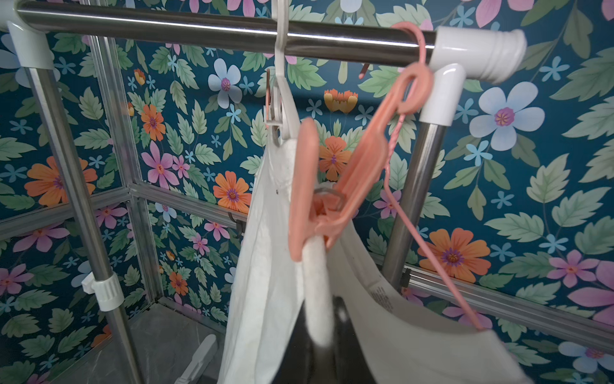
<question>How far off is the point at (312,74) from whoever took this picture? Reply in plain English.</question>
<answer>The z-distance from the camera to the point at (312,74) is 39 centimetres.</answer>
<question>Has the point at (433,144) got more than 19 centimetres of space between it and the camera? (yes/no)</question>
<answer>no</answer>
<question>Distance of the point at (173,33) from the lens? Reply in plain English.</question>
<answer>The z-distance from the camera to the point at (173,33) is 16 centimetres.</answer>
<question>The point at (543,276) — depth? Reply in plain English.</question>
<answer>The distance from the camera to the point at (543,276) is 36 centimetres.</answer>
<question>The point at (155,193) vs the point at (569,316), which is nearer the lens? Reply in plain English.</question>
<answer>Between the point at (569,316) and the point at (155,193), the nearer to the camera turns out to be the point at (569,316).</answer>
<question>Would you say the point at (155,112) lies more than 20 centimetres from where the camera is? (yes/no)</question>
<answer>yes</answer>
